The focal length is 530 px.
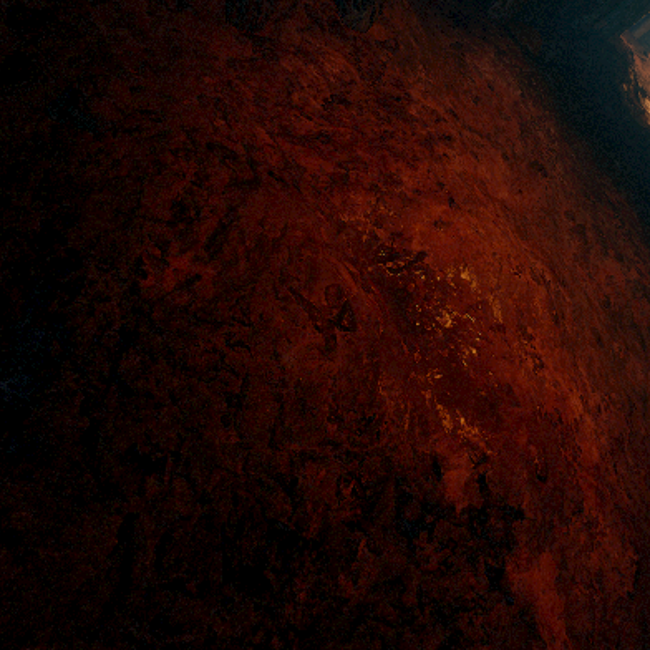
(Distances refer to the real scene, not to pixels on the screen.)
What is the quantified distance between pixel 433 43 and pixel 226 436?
406 centimetres

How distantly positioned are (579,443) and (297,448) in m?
1.85

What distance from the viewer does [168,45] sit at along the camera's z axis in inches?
97.2

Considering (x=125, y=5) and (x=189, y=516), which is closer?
(x=189, y=516)

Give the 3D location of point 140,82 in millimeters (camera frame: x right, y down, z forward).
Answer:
(-742, -996, 2223)

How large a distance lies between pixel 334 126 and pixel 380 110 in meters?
0.54

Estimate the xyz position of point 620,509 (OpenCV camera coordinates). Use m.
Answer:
(1.71, 1.07, 2.94)

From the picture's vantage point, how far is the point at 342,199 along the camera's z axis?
110 inches

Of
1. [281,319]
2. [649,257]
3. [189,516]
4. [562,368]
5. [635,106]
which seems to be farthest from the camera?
[635,106]

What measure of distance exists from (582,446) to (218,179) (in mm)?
2429

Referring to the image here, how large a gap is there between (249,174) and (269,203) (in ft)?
0.52

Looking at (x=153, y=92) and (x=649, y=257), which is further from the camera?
(x=649, y=257)

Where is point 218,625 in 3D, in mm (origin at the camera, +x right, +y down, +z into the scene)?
(-300, 872, 1646)

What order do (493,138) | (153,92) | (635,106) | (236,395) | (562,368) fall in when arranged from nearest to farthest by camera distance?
(236,395) < (153,92) < (562,368) < (493,138) < (635,106)

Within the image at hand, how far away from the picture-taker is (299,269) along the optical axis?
2.17m

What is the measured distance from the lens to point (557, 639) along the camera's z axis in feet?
7.50

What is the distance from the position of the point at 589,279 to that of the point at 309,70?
9.74 ft

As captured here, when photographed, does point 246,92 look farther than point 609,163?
No

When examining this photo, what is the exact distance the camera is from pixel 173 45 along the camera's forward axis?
2476mm

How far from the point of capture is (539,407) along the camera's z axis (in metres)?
2.72

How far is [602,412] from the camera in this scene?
358cm

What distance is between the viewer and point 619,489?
3.07m

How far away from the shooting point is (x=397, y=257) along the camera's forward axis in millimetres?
2805
